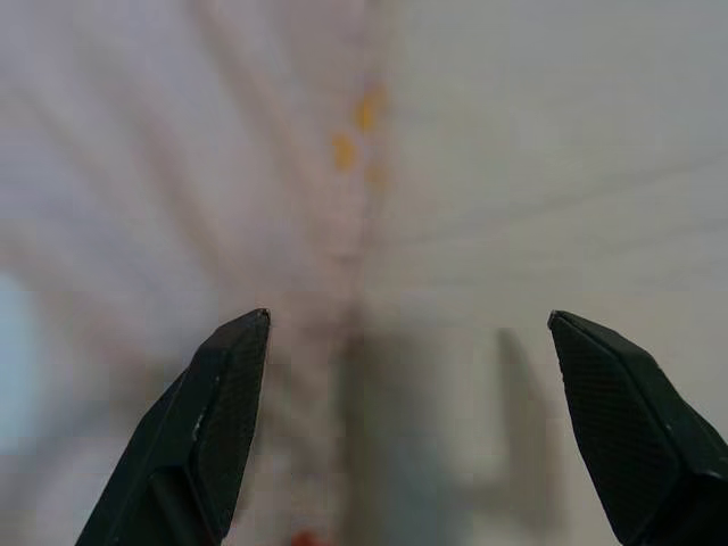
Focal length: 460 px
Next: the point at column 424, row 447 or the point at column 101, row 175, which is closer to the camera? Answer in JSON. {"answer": "point at column 101, row 175"}
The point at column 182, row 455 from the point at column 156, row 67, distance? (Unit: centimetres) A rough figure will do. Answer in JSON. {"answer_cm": 10}
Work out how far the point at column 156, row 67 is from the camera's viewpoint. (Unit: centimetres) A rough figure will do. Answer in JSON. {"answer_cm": 12}
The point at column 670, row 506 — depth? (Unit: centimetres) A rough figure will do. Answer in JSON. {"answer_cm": 7}
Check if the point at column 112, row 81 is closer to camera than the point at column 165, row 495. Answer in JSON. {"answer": false}
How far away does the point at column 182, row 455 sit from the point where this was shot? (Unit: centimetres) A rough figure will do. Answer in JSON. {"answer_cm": 7}
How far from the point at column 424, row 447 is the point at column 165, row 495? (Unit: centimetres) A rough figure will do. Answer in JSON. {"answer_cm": 9}
